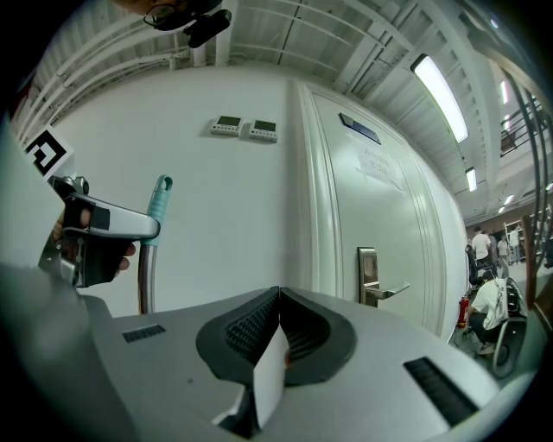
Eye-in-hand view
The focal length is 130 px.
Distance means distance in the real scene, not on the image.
Operator: Judging from the image, how far is point 390,182 from point 274,198?
Robot: around 58.5 centimeters
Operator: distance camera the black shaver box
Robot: There isn't a black shaver box in this view.
Operator: Point to a mop handle, then give the depth in cm.
Robot: 158,198, 14.2 centimeters
